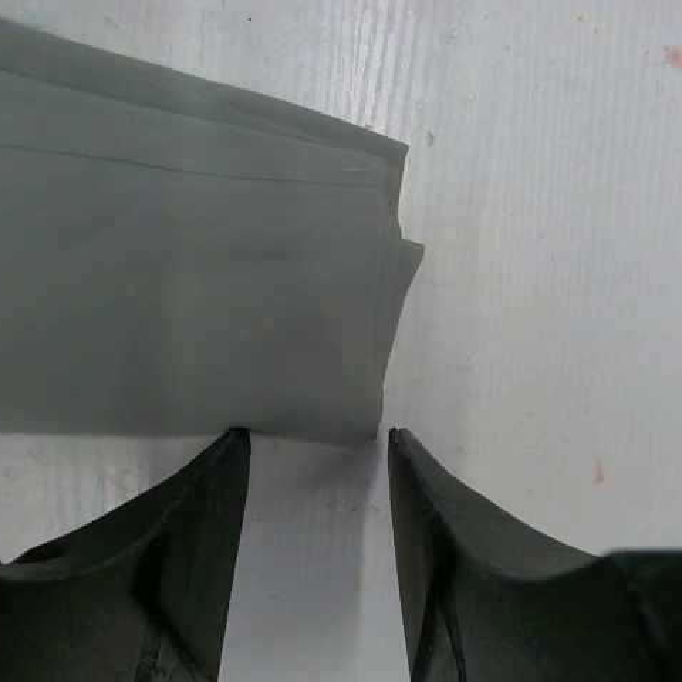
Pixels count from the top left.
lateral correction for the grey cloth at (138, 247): left
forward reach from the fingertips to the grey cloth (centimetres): 3.0
